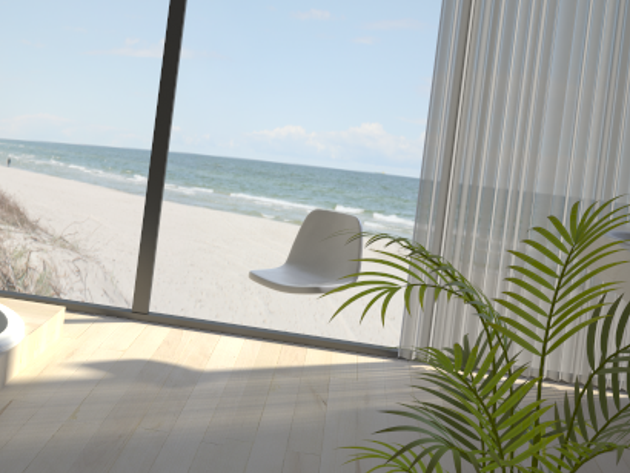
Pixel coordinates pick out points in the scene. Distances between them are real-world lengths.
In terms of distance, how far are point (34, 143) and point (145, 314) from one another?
33.4 ft

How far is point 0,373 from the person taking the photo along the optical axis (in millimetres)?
4979

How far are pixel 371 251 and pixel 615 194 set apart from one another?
34.5 feet

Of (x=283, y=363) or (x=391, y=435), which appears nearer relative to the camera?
(x=391, y=435)

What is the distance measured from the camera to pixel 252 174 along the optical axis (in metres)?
16.8

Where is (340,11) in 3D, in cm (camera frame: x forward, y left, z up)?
(1649, -32, 274)

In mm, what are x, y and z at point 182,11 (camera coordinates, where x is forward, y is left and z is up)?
(6373, 629, 1065)

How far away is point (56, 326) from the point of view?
5.86m

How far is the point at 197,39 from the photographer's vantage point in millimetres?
16497

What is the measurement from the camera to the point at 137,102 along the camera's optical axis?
16.5 m

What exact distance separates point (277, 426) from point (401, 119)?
11787mm

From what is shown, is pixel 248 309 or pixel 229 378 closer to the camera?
pixel 229 378

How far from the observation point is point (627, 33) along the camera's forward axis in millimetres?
6217

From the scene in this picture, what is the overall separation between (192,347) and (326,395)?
2.61 feet

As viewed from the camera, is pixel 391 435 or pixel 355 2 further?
pixel 355 2

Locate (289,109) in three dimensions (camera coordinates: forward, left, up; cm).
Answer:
(1666, 31, 155)

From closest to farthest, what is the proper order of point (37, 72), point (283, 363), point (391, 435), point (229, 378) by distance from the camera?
point (391, 435), point (229, 378), point (283, 363), point (37, 72)

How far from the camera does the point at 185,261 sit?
16.9 m

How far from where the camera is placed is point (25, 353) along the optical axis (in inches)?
210

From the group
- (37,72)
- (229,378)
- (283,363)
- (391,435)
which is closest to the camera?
(391,435)

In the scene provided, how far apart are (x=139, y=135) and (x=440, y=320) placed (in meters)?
10.6

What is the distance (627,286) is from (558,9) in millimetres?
1643

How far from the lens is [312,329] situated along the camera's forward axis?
1698cm
